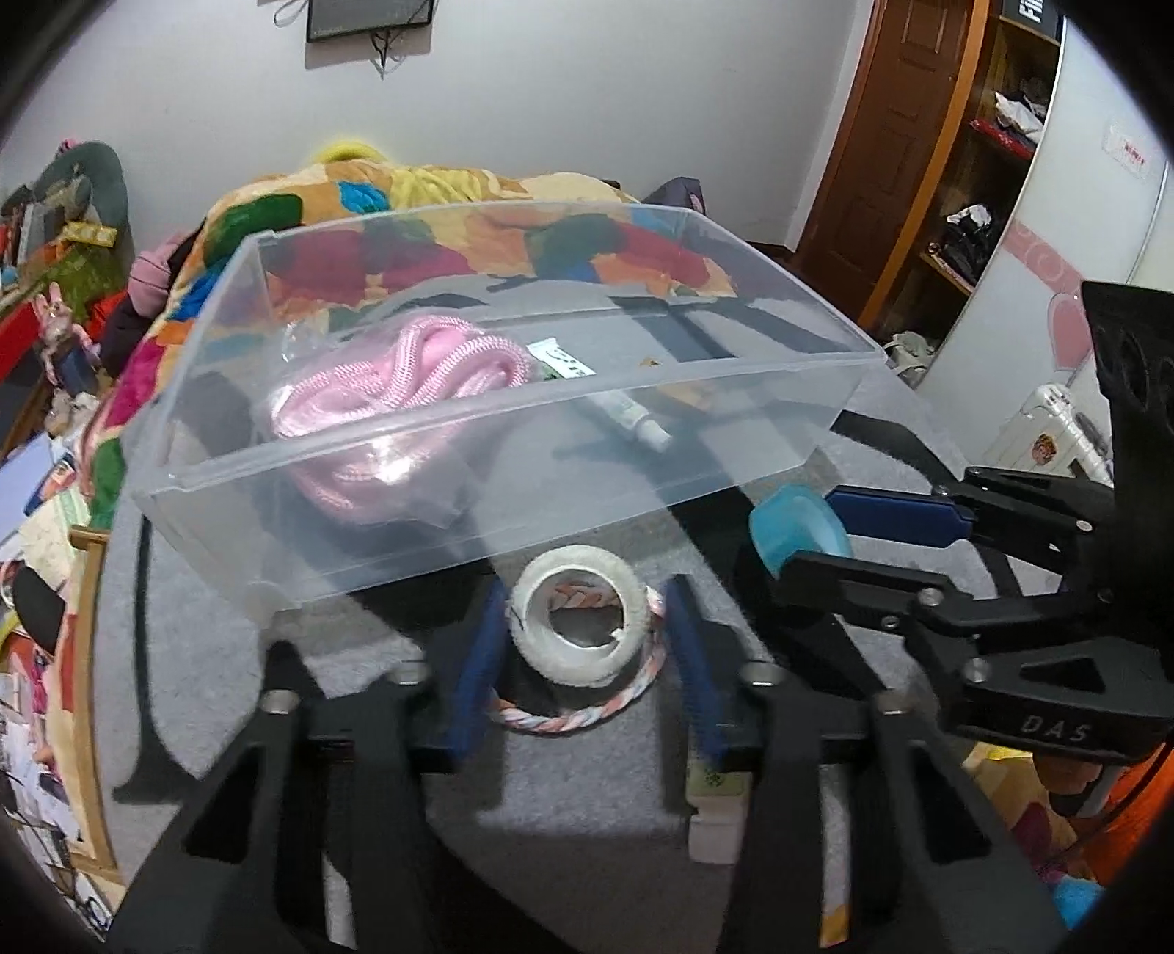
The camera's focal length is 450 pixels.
The width across the white tape roll works out to 3.7 cm.
The camera is separated from the white tape roll by 11.2 cm.
